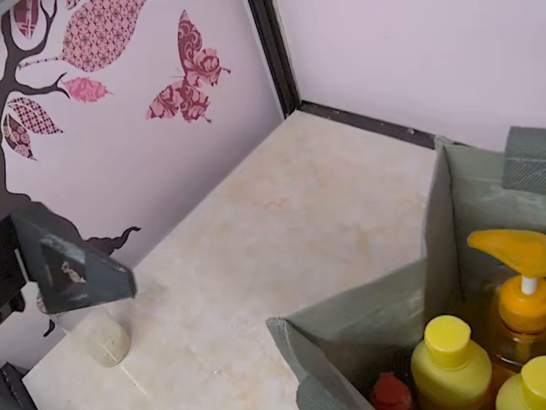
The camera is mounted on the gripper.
Query: If I'm looking through this camera, how far away is the spot at pixel x=401, y=357?
Result: approximately 392 mm
Query: Which of these is closer to the viewer: the spot at pixel x=117, y=377 or the spot at pixel x=133, y=85?
Result: the spot at pixel x=117, y=377
Query: what is distance of the spot at pixel x=469, y=273 to the camera
Result: approximately 428 mm
